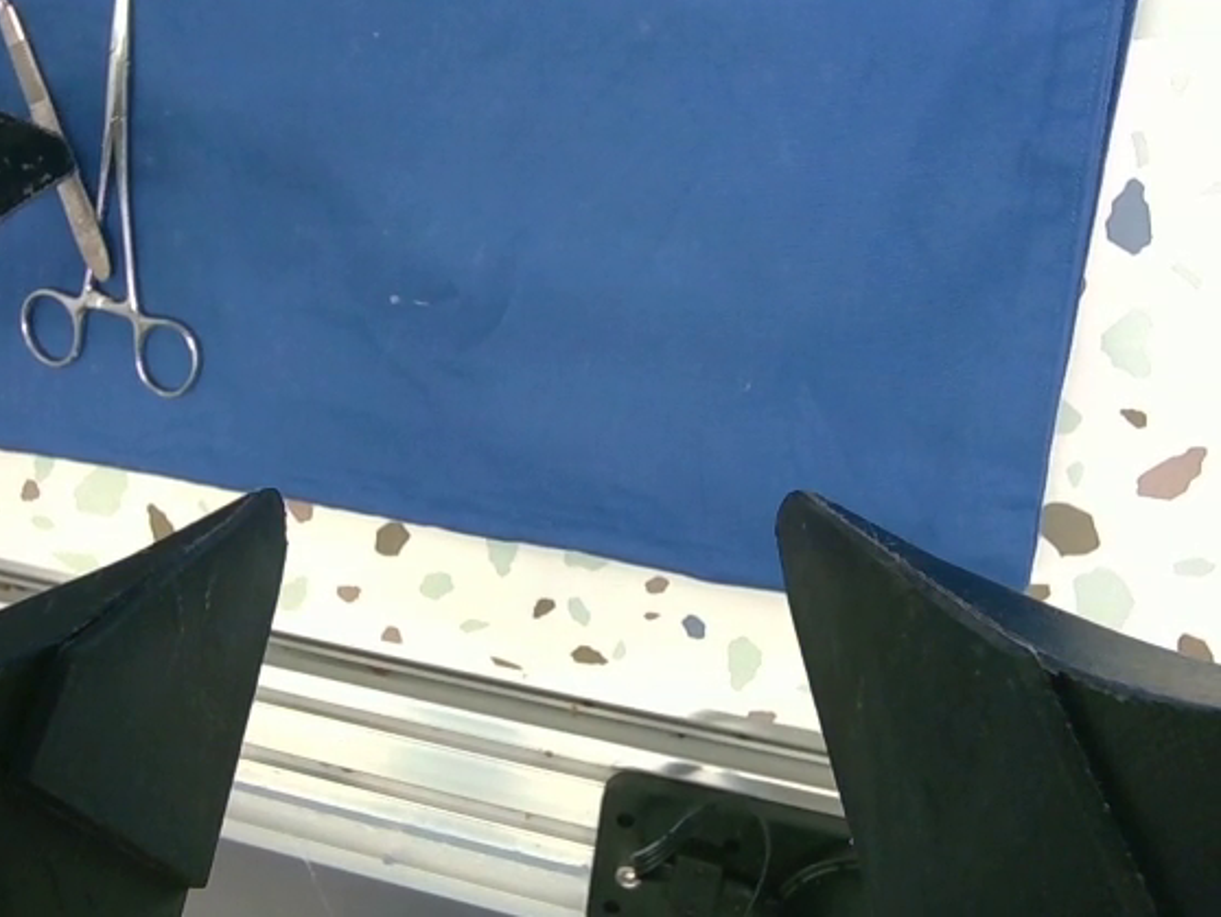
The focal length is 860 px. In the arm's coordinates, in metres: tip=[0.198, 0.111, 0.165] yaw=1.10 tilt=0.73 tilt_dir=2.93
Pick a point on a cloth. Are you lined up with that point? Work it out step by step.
Cloth: pixel (591, 211)
Spot straight below the gripper: (635, 383)
Error right in the image ≈ -0.015 m
Error up in the image ≈ 0.058 m
Image right, in the arm's axes = (cos(yaw), sin(yaw)) = (cos(1.10), sin(1.10)) = (0.454, 0.891)
Image up, in the arm's axes = (-sin(yaw), cos(yaw)) = (-0.891, 0.454)
Move = error right · image right + error up · image up = -0.015 · (0.454, 0.891) + 0.058 · (-0.891, 0.454) = (-0.058, 0.013) m
Goal = tip + move = (0.198, 0.111) + (-0.058, 0.013) = (0.140, 0.124) m
Length of the move = √((-0.058)² + 0.013²) = 0.059 m
Lined up (within 0.02 m)? 0.059 ≥ 0.02, so no
